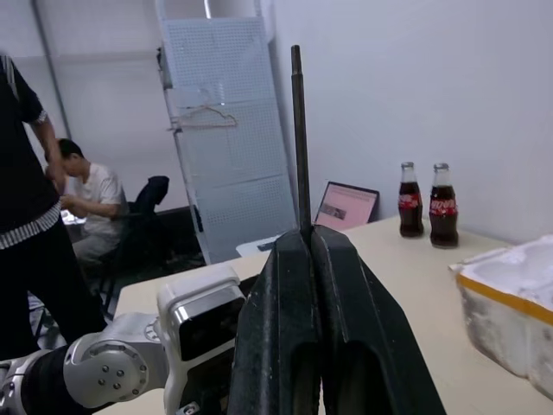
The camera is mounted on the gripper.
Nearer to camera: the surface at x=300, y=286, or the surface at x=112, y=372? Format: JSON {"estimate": "surface at x=300, y=286"}
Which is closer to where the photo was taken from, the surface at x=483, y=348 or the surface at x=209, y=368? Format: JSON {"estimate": "surface at x=209, y=368"}
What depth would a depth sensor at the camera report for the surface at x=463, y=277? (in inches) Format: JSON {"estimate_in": 15.6}
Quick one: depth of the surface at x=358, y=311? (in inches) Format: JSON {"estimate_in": 2.5}
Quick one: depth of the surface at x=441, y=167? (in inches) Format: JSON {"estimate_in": 27.1}
